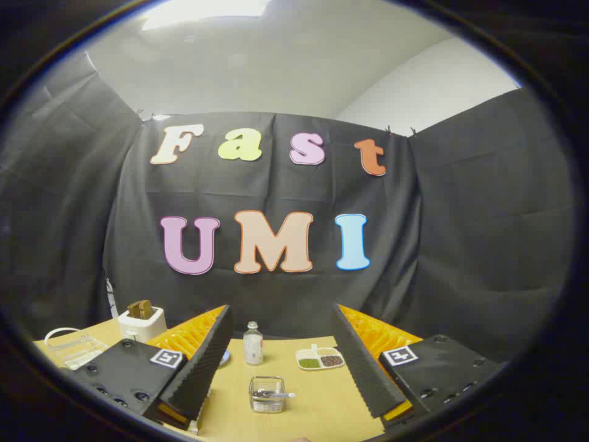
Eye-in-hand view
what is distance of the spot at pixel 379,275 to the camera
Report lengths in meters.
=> 0.902
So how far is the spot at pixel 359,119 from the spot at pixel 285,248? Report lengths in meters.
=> 2.357
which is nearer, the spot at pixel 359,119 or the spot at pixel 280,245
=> spot at pixel 280,245
